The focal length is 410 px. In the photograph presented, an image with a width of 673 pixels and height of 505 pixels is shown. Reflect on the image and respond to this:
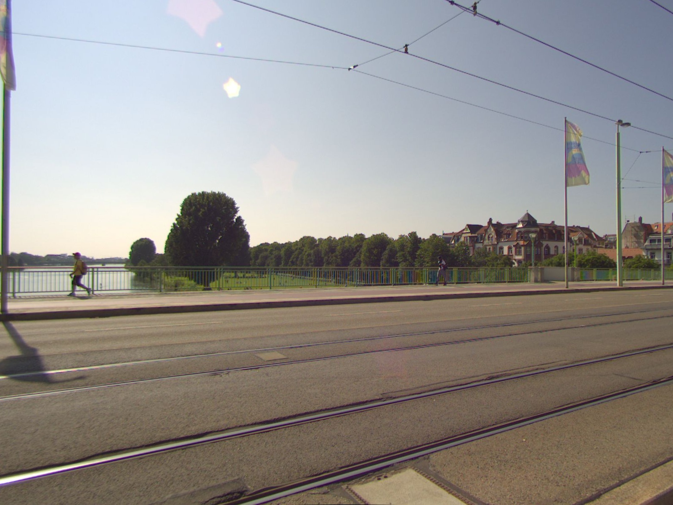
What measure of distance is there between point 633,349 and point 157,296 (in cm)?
1398

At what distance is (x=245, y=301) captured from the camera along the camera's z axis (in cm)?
1457

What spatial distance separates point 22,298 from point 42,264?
2.79m

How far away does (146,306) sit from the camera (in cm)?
1301

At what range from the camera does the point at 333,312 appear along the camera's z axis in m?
11.7

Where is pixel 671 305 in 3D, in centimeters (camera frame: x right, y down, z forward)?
(1077, 163, 1303)

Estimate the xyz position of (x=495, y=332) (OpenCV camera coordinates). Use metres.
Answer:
(3.14, 1.52, 8.07)

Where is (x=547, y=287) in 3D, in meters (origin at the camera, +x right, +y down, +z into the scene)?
(11.78, 1.89, 22.85)

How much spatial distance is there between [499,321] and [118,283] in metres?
14.9

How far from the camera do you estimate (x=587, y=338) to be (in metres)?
7.27

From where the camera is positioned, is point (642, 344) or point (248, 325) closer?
point (642, 344)

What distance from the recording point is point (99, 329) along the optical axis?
29.2 feet

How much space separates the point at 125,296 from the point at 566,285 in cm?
2274

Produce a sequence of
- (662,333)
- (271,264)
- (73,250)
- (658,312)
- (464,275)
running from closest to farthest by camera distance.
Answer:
(662,333) < (658,312) < (73,250) < (271,264) < (464,275)

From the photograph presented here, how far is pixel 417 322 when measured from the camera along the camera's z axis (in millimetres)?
8970

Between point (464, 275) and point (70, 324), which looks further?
point (464, 275)

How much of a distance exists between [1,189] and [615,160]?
107ft

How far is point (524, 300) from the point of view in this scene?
15.7 m

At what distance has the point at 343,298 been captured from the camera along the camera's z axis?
16.5 meters

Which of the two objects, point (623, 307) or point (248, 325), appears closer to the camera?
point (248, 325)

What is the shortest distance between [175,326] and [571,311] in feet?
33.6

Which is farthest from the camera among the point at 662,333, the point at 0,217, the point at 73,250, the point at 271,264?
the point at 271,264

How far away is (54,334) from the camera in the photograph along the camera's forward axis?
8.23 metres
